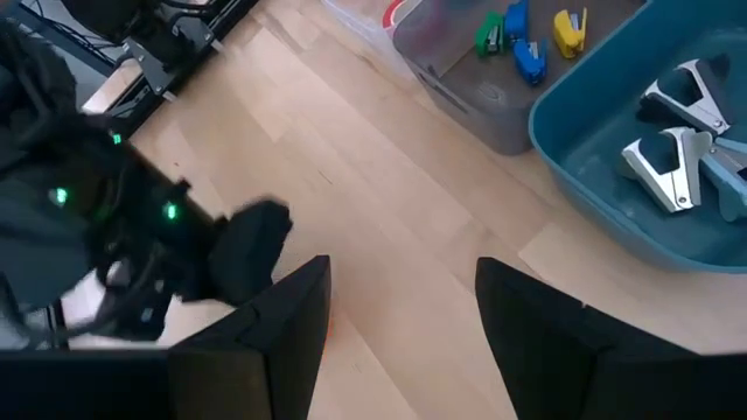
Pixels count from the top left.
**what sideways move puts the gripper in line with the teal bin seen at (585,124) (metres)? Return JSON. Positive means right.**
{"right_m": 0.152}

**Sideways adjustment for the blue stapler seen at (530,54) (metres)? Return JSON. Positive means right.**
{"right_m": 0.127}

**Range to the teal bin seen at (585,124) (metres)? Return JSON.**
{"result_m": 0.288}

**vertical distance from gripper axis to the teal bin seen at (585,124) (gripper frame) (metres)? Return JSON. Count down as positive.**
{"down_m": -0.015}

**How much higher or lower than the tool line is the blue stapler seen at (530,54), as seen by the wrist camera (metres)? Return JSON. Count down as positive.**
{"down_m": -0.066}

